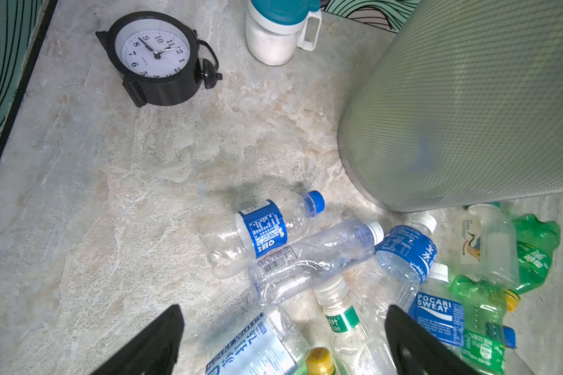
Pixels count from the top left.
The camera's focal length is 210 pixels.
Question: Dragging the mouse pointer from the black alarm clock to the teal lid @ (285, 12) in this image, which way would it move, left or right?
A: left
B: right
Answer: B

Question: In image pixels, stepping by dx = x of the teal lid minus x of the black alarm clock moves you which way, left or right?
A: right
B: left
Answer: A

